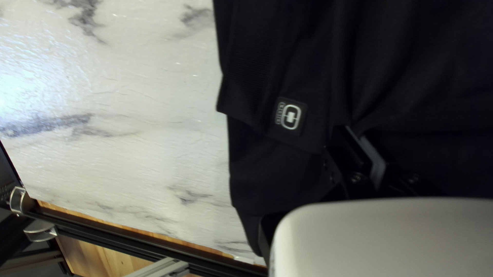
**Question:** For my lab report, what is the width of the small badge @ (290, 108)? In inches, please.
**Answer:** Probably around 0.8 inches.

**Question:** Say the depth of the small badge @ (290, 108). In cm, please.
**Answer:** The small badge @ (290, 108) sits about 18.1 centimeters away.

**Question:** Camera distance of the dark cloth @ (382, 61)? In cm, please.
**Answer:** That's 15.1 centimeters.

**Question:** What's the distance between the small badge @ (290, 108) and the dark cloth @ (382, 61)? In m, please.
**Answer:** It's about 0.059 meters.

